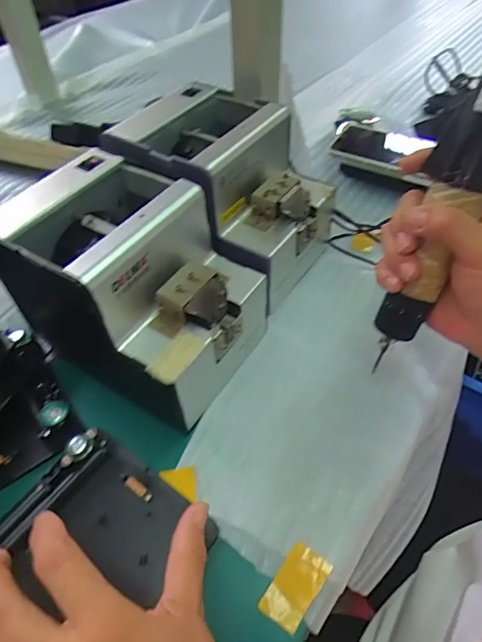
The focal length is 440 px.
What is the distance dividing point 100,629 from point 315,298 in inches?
12.84

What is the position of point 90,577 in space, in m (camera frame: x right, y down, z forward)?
(-0.072, 0.123, 0.213)

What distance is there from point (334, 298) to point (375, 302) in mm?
40

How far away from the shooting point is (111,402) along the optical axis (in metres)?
0.379

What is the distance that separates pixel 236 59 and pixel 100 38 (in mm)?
638

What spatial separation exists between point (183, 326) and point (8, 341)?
0.165 metres

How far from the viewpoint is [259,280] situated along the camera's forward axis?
0.360m

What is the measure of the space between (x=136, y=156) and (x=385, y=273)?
231 mm

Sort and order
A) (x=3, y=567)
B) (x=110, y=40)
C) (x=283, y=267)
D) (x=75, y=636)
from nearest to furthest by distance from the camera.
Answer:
(x=75, y=636)
(x=3, y=567)
(x=283, y=267)
(x=110, y=40)

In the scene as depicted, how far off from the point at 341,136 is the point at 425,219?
341 mm

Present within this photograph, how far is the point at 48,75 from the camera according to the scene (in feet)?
2.613

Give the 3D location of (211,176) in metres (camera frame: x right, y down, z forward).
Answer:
(-0.023, -0.115, 0.356)

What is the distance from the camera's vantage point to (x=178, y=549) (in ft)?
0.810

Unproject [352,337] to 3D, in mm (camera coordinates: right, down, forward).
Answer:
(104, 16, 414)

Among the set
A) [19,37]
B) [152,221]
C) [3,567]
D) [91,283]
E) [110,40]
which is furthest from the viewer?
[110,40]

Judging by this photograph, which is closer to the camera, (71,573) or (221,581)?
(71,573)

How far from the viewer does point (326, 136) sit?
64.3 centimetres

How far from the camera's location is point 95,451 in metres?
0.340

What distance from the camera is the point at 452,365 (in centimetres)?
38.3

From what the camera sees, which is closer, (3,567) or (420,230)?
(3,567)

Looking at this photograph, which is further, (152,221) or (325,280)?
(325,280)

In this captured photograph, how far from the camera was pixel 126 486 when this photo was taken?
333 mm

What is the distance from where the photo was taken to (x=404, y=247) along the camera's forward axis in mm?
303
